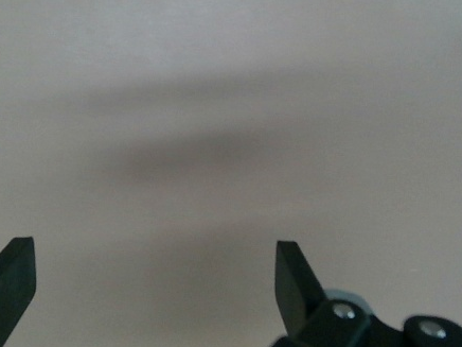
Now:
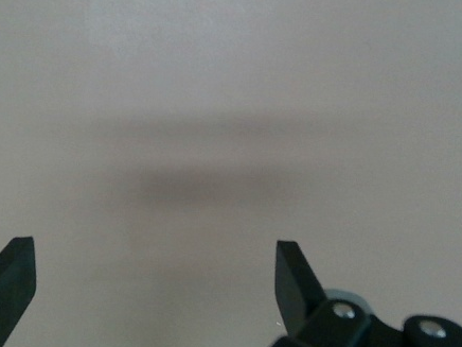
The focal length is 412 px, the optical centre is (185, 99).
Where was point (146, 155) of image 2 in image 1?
[199, 241]
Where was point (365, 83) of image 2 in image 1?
[413, 143]
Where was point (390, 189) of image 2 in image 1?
[448, 244]
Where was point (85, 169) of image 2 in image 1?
[138, 262]
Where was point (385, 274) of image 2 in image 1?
hidden
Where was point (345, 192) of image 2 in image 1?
[404, 252]
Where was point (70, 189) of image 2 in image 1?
[124, 284]
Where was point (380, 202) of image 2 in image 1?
[440, 258]
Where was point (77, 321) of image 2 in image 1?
out of view
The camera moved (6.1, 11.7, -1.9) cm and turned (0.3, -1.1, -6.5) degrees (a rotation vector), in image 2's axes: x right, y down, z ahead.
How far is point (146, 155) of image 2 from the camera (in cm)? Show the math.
In image 1: (199, 241)
Lens distortion: small
With the camera's turn undone = (199, 241) rotated by (-0.3, 1.1, 6.5) degrees = (191, 245)
Disparity in y = 245 - 155 = 90 px
Pixels from centre = 245 - 99 = 146 px
Depth = (focal length * move down - pixels from centre * move ahead) / disparity = (412 * 11.7 - 146 * (-1.9)) / 90 = (4820.4 - (-277.4)) / 90 = 5097.8 / 90 = 56.6 cm
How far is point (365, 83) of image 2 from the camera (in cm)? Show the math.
In image 1: (413, 143)
Lens distortion: small
With the camera's turn undone = (413, 143) rotated by (-0.3, 1.1, 6.5) degrees = (417, 172)
Disparity in y = 172 - 83 = 89 px
Pixels from centre = 172 - 99 = 73 px
Depth = (focal length * move down - pixels from centre * move ahead) / disparity = (412 * 11.7 - 73 * (-1.9)) / 89 = (4820.4 - (-138.7)) / 89 = 4959.1 / 89 = 55.7 cm
